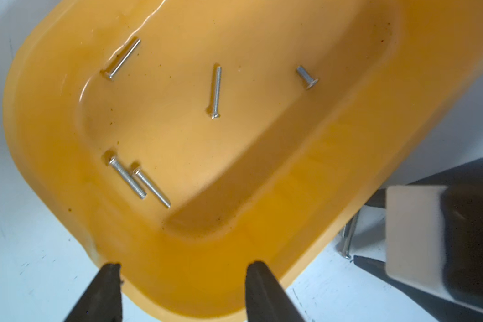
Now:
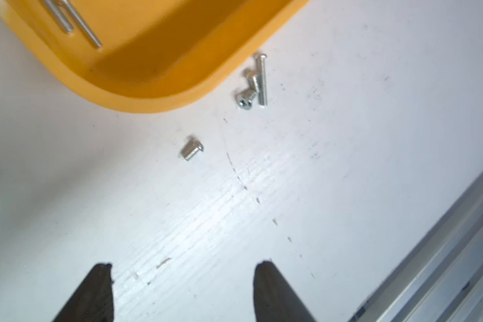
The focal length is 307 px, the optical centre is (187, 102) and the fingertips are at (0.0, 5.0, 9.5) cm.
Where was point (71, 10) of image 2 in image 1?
[143, 178]
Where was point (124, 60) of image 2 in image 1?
[190, 213]
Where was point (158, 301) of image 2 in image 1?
out of view
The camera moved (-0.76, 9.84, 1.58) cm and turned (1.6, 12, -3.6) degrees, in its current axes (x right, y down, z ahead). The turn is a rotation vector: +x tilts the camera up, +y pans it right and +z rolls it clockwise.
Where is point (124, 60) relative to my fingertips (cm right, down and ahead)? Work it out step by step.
Same point in image 1: (190, 213)
Lens distortion: small
Corrected for the turn = (190, 213) rotated by (-1.6, -12, 3.6) degrees = (117, 223)
Parallax in y = 223 - 60 = 163 px
Pixels from centre = 223 - 102 = 121 px
Depth = (focal length * move down - pixels from centre * move ahead) / parallax = (307 * 9.84 - 121 * 1.58) / 163 = (3020.88 - 191.18) / 163 = 2829.7 / 163 = 17.4 cm
Right of the camera ≈ -3.6 cm
Down from the camera ≈ -2.2 cm
Offset = (right, down, depth) - fingertips = (-3.6, -2.2, 17.4) - (0.0, 5.0, 9.5) = (-3.6, -7.2, 7.9) cm
Would the fingertips close on that exact spot? no
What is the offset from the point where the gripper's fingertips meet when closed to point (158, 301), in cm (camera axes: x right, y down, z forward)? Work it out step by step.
Same point in image 1: out of view, so can't triangulate
Depth ≈ 18.5 cm
Right of the camera ≈ -1.7 cm
Down from the camera ≈ 11.2 cm
Offset = (right, down, depth) - fingertips = (-1.7, 11.2, 18.5) - (0.0, 5.0, 9.5) = (-1.7, 6.2, 9.0) cm
Would the fingertips close on that exact spot? no
